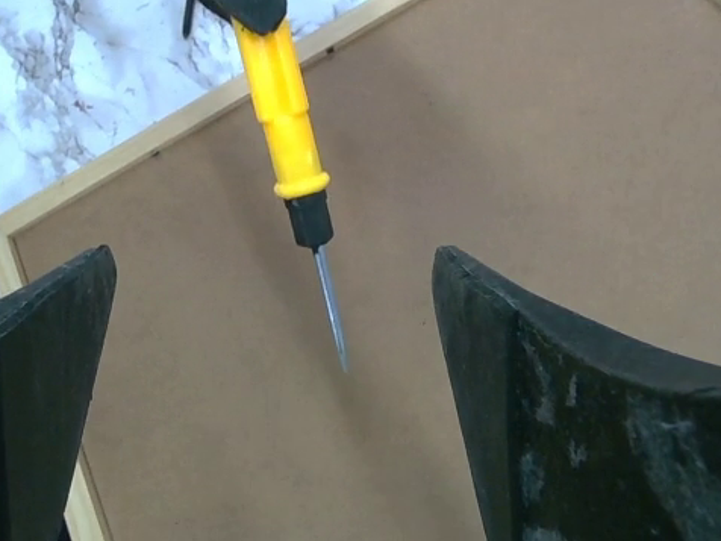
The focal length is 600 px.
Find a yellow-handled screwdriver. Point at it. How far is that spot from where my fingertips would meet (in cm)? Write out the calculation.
Where the fingertips would meet: pixel (270, 261), depth ≈ 14.9 cm
Yellow-handled screwdriver: pixel (270, 61), depth ≈ 18.2 cm
Ahead = object depth - fingertip depth = 18.2 - 14.9 = 3.3 cm
Right of the fingertips ≈ -0.1 cm
Down from the fingertips ≈ -5.7 cm
Distance = √(ahead² + right² + down²) = √(3.3² + (-0.1)² + (-5.7)²) = 6.6 cm
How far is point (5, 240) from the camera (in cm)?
34.6
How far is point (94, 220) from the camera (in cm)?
34.5
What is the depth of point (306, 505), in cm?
27.0
